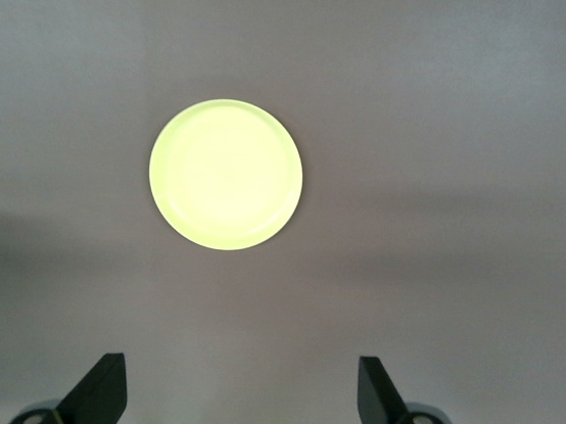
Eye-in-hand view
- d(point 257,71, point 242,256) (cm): 24
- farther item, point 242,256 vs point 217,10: point 242,256
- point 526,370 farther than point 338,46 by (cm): 13
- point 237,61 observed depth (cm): 46
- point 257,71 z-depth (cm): 47
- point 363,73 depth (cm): 47
